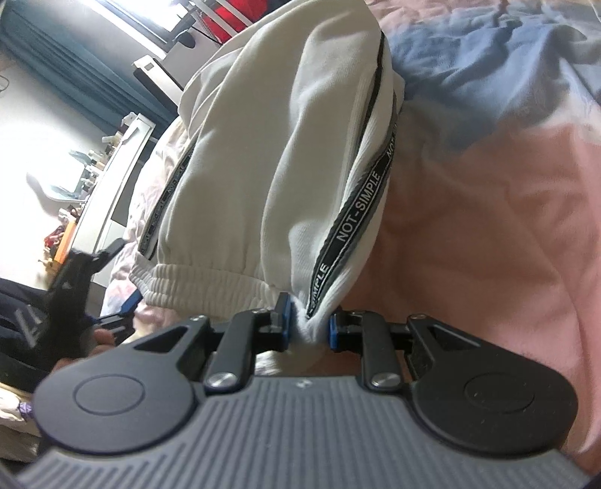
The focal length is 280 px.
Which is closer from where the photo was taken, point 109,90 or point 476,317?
point 476,317

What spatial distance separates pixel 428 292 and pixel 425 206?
2.17 inches

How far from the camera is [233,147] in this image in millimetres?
179

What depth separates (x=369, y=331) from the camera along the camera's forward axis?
8.3 centimetres

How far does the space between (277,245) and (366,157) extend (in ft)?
0.205

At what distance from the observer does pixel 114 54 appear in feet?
4.569

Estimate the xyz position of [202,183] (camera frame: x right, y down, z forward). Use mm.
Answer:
(-70, -35, 179)

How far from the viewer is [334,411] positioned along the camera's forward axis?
47mm

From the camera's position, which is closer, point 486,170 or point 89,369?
point 89,369

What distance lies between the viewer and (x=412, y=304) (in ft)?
0.491

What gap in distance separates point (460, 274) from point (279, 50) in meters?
0.192

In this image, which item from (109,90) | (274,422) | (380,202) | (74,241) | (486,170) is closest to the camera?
(274,422)

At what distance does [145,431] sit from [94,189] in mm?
1750

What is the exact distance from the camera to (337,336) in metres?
0.092

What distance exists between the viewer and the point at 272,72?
173 millimetres

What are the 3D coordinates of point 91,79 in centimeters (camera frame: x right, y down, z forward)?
(-168.9, -122.6, 145.3)

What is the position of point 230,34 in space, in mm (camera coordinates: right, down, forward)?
(-322, -861, 939)

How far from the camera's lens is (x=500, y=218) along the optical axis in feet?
0.442

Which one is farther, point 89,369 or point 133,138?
point 133,138

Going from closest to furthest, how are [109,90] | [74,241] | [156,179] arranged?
[156,179]
[74,241]
[109,90]

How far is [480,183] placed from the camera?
0.494ft

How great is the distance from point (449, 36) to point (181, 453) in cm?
38.5

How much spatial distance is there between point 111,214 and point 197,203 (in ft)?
5.121
